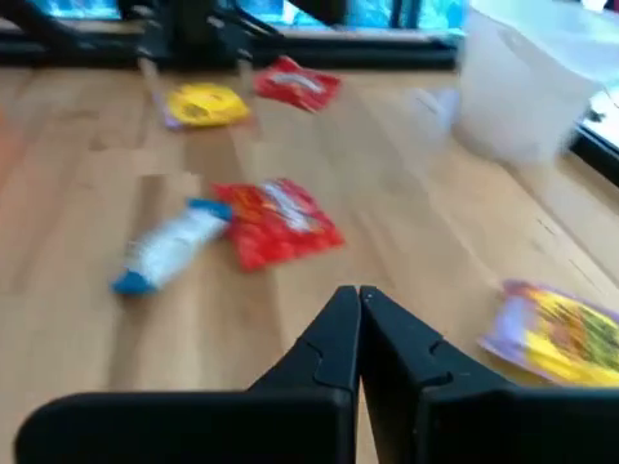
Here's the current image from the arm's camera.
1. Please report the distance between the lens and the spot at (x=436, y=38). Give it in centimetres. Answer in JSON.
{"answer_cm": 60.0}
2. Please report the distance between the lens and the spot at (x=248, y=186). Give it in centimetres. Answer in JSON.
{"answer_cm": 30.3}
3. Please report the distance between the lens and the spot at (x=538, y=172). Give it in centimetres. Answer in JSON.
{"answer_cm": 37.4}
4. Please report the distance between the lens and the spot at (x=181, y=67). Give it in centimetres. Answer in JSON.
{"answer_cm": 48.4}
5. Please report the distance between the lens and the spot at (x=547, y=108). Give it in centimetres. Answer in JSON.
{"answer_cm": 33.2}
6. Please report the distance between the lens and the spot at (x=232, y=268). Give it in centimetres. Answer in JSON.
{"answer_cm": 25.8}
